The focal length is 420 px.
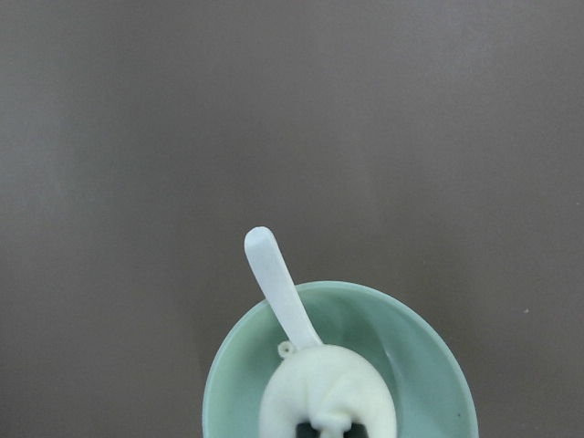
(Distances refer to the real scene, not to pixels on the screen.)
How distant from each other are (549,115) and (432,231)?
0.099 meters

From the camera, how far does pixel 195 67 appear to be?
12.86 inches

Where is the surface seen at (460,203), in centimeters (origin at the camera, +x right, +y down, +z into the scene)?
(10.3, -0.9, 26.0)

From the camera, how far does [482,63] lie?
0.892 ft

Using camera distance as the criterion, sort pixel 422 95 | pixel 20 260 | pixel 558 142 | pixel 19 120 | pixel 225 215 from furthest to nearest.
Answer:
pixel 19 120 > pixel 20 260 > pixel 225 215 > pixel 422 95 > pixel 558 142

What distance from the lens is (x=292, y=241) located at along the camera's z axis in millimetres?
283

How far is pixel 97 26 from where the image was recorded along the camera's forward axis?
1.180 feet

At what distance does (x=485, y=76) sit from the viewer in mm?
270

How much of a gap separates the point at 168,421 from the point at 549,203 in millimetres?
278

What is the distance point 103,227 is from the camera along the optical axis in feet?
1.057

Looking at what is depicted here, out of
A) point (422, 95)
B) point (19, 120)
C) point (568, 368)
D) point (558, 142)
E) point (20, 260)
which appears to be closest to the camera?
point (568, 368)

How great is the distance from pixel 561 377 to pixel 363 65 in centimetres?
22.6

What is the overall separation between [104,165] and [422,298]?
25.5 cm

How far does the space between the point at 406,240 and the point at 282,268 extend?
8.3 cm

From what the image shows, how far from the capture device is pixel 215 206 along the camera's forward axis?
30.2 centimetres

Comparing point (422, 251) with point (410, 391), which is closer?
point (410, 391)

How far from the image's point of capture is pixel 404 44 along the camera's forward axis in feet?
0.942

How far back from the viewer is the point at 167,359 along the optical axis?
290mm

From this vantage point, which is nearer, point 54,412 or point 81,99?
point 54,412

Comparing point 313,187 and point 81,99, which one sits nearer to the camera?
point 313,187

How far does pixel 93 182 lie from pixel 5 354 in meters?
0.149

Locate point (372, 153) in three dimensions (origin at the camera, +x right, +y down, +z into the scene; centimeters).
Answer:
(5.3, -4.2, 28.0)

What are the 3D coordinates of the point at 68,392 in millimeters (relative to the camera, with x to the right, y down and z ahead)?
(-163, 127, 305)
